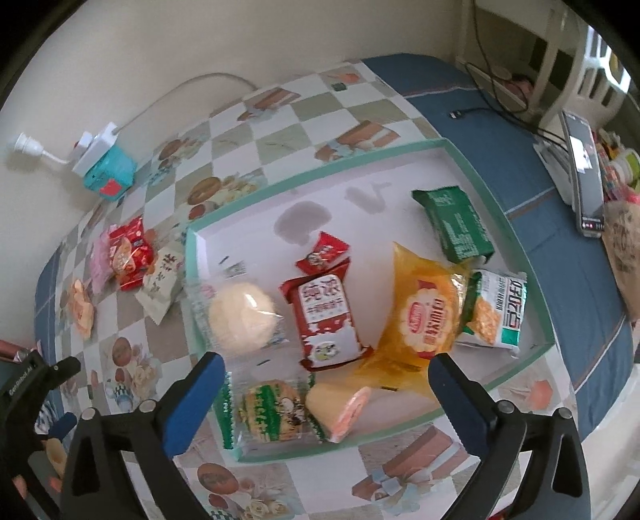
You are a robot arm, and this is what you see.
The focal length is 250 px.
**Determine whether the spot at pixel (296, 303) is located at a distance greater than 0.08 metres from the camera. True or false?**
true

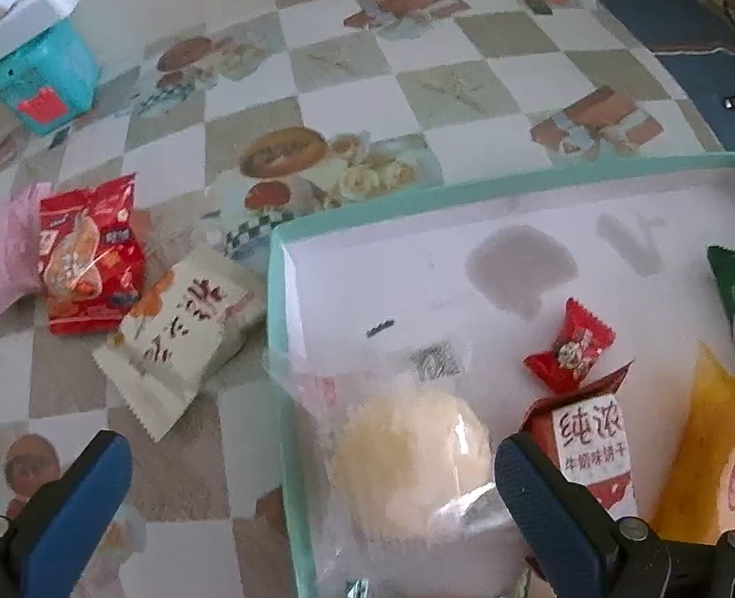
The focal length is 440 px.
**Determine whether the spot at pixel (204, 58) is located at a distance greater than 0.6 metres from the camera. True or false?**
false

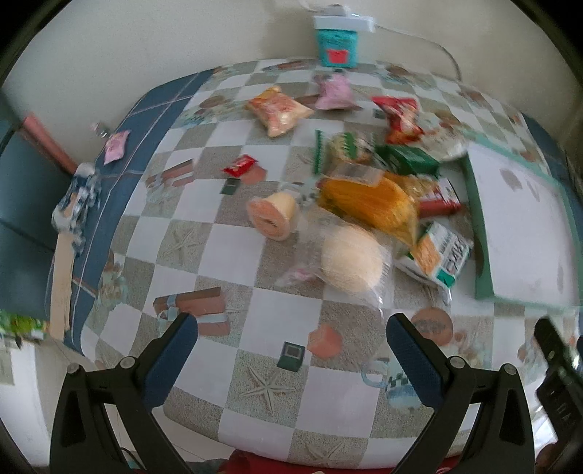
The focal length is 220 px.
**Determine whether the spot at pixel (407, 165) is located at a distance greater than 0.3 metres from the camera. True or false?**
false

